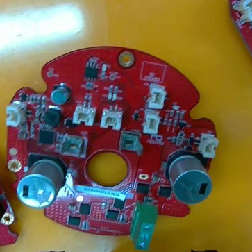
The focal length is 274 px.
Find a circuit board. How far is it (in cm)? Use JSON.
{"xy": [109, 144], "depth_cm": 12.0}
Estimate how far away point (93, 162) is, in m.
0.13
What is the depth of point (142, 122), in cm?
11.6
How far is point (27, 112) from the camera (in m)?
0.11
